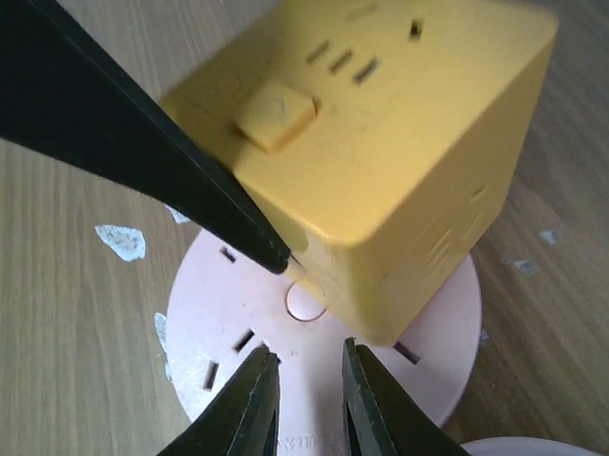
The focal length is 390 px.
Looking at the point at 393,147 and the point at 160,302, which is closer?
the point at 393,147

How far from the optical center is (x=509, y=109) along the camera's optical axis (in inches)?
2.74

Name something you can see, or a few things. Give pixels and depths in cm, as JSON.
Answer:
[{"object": "socket", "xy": [228, 302], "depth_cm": 12.7}, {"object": "plug", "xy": [387, 143], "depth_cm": 6.3}]

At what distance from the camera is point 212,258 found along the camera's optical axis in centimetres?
13.6

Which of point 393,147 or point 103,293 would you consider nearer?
point 393,147

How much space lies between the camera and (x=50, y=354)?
0.176 m

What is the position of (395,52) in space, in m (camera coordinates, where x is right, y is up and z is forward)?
(0.017, 0.033, 0.073)

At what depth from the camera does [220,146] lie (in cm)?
7.2

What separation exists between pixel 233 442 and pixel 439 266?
0.062 m

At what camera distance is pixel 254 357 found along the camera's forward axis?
0.083m

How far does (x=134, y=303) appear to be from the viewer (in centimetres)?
17.4

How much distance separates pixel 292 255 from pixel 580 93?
14.7 centimetres

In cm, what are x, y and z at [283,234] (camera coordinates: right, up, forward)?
(-0.4, -0.1, 7.6)

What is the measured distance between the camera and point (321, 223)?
0.058 m

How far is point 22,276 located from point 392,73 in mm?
214

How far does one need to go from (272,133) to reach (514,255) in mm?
110

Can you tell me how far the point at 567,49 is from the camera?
166mm

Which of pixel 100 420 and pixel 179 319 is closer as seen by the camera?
pixel 179 319
